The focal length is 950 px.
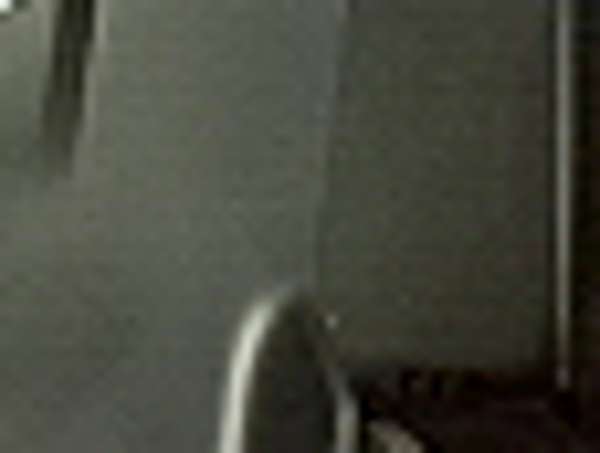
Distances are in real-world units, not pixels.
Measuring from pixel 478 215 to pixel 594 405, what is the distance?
127mm

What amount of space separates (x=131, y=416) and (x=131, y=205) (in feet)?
0.303

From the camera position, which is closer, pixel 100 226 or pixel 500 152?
pixel 100 226

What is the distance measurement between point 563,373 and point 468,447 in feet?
0.440

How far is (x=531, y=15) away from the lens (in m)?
0.569

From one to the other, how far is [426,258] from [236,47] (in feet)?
0.557

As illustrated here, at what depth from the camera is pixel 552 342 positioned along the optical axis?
0.569 metres

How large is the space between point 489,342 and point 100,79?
0.905 feet

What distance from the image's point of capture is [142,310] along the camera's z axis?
41.0 cm

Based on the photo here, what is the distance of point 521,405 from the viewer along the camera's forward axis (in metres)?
0.539

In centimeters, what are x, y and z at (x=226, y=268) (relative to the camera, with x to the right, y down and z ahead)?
(-3.4, 1.9, 42.8)

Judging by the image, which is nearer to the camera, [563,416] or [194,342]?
[194,342]

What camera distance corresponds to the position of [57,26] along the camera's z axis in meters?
0.385

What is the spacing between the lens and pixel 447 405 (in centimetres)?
51.5

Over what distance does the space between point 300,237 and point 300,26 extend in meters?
0.099

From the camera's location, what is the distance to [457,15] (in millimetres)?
542

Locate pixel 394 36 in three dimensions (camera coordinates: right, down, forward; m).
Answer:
(0.051, -0.104, 0.518)

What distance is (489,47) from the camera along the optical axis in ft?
1.810

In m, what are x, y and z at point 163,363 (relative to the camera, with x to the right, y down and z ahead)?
(-0.061, 0.061, 0.415)

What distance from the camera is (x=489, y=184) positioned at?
1.795 ft

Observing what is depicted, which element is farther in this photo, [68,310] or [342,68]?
[342,68]
